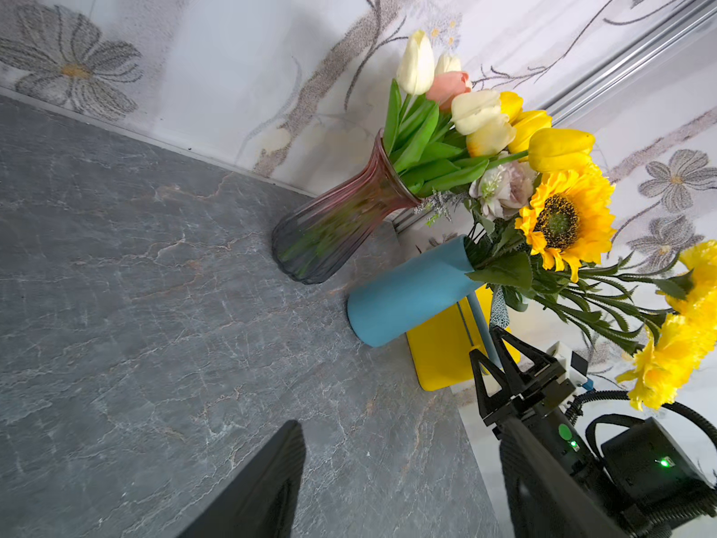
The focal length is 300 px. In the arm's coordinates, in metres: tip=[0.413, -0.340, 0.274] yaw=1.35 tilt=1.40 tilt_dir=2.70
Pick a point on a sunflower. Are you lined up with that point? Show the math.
Sunflower: at (567, 218)
Going straight down, the gripper lands at: (110, 530)
Offset right in the picture ~ 0.140 m
Offset up in the picture ~ 0.191 m
Picture right, in the arm's axes = (cos(yaw), sin(yaw)) = (cos(1.35), sin(1.35)) = (0.219, 0.976)
Picture up, in the arm's axes = (-sin(yaw), cos(yaw)) = (-0.976, 0.219)
Move = offset right * picture right + offset up * picture up = 0.140 * (0.219, 0.976) + 0.191 * (-0.976, 0.219) = (-0.156, 0.178) m
Target = tip + move = (0.413, -0.340) + (-0.156, 0.178) = (0.257, -0.162) m
Length of the move = sqrt((-0.156)**2 + 0.178**2) = 0.237 m
Lined up (within 0.02 m)? 0.237 >= 0.02, so no
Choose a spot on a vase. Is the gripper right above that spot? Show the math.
Vase: at (321, 233)
Going straight down, the gripper lands at: (110, 530)
Offset right in the picture ~ 0.038 m
Offset up in the picture ~ 0.266 m
Picture right, in the arm's axes = (cos(yaw), sin(yaw)) = (cos(1.35), sin(1.35)) = (0.219, 0.976)
Picture up, in the arm's axes = (-sin(yaw), cos(yaw)) = (-0.976, 0.219)
Move = offset right * picture right + offset up * picture up = 0.038 * (0.219, 0.976) + 0.266 * (-0.976, 0.219) = (-0.251, 0.095) m
Target = tip + move = (0.413, -0.340) + (-0.251, 0.095) = (0.162, -0.245) m
Length of the move = sqrt((-0.251)**2 + 0.095**2) = 0.268 m
Lined up (within 0.02 m)? 0.268 >= 0.02, so no
